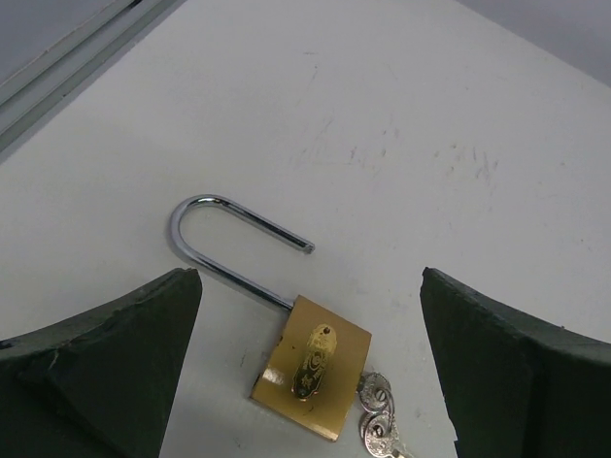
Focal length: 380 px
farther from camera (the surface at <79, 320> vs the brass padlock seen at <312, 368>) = brass padlock seen at <312, 368>
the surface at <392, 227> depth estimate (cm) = 25
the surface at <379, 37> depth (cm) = 35
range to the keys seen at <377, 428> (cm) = 19
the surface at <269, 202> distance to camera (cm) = 23
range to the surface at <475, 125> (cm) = 33
